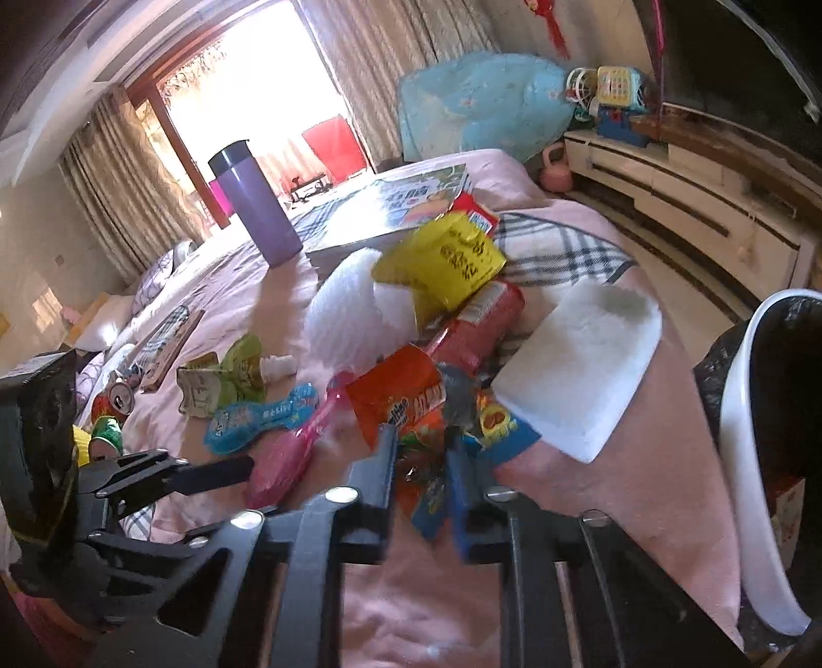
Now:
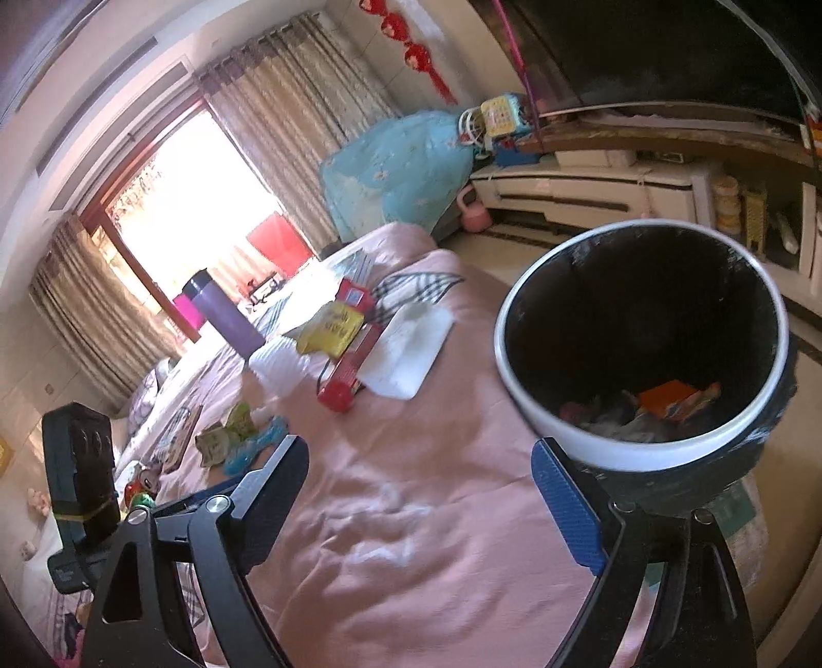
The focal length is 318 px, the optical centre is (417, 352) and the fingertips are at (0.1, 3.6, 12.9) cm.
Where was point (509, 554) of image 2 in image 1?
out of view
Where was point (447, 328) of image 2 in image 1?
[654, 346]
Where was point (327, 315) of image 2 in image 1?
[447, 234]
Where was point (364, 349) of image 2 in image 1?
[494, 322]
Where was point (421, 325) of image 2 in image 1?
[631, 329]
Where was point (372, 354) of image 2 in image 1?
[542, 347]
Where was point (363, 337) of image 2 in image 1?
[496, 299]
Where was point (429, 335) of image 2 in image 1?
[636, 350]
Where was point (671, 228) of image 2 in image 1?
out of view
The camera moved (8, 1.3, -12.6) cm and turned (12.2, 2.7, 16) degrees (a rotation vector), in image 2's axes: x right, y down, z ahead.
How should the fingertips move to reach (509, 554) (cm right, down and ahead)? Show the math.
In image 1: out of view, so can't triangulate
Depth ≈ 12.0 cm
Right of the camera ≈ 4.3 cm
Down from the camera ≈ 9.3 cm
From the fingertips = (right, down, depth) − fingertips = (4.3, 9.3, 12.0) − (0.1, 3.6, 12.9) = (4.2, 5.7, -0.9) cm
Between the fingers? no
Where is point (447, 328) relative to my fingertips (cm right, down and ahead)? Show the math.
In image 1: (654, 346)
Lens distortion: too large to triangulate
Depth ≈ 25.0 cm
Right of the camera = (x − centre x) × depth / focal length = (447 − 417) × 25.0 / 318 = 2.4 cm
Down from the camera = (y − centre y) × depth / focal length = (328 − 352) × 25.0 / 318 = -1.9 cm
From the fingertips = (right, down, depth) − fingertips = (2.4, -1.9, 25.0) − (0.1, 3.6, 12.9) = (2.3, -5.5, 12.1) cm
Between the fingers? no
